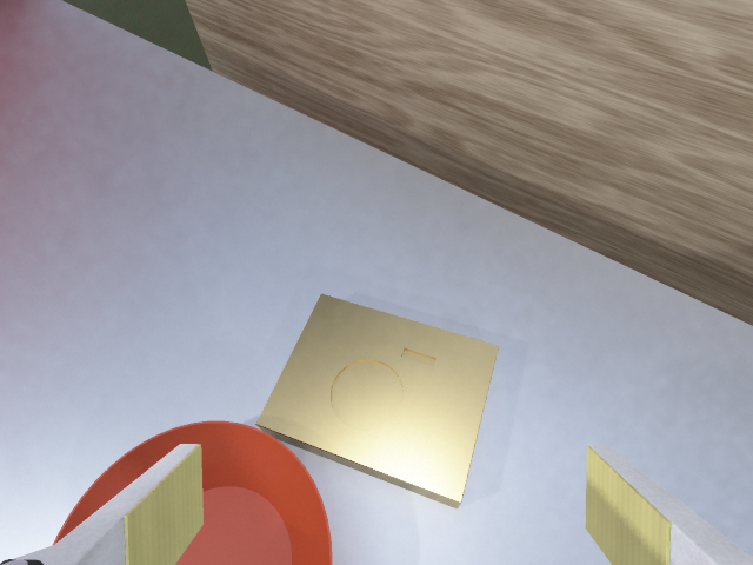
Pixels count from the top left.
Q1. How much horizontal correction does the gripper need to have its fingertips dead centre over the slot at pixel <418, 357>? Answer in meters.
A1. Approx. 0.11 meters.

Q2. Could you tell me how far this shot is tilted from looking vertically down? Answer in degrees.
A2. Approx. 33 deg.

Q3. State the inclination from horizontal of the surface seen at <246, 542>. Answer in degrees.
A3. Approx. 0 deg.

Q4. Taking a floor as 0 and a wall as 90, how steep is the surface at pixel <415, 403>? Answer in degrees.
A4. Approx. 0 deg.

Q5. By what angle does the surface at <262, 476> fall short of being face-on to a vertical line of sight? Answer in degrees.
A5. Approx. 54 deg.

